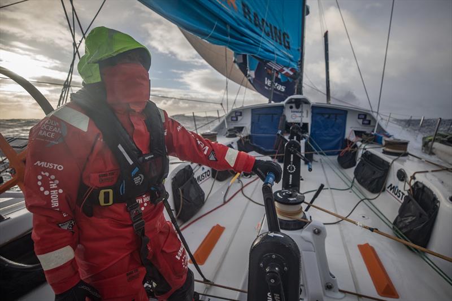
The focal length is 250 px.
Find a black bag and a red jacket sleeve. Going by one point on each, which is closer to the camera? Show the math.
Black bag: pixel (418, 214), depth: about 163.6 cm
Red jacket sleeve: pixel (52, 201), depth: about 81.7 cm
Comparison: 81.7 < 163.6
Answer: red jacket sleeve
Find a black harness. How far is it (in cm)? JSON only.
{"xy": [132, 174], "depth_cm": 93.9}
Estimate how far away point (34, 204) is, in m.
0.797
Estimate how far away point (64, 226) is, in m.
0.849
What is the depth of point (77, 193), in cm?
88.0
